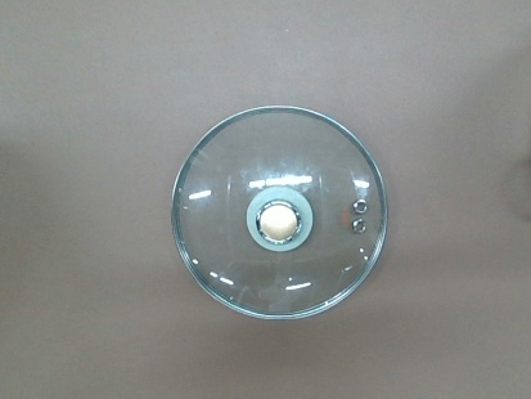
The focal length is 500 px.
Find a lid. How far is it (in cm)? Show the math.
Pixel: (279, 201)
Endpoints: (172, 213), (386, 213)
Apparent size = 386 - 172 = 214 px
Physical size ≈ 23.9 cm
Depth = focal length * physical size / apparent size = 500 * 23.9 / 214 = 55.8 cm
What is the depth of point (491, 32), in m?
0.54
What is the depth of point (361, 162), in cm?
55.3
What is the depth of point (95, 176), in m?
0.55
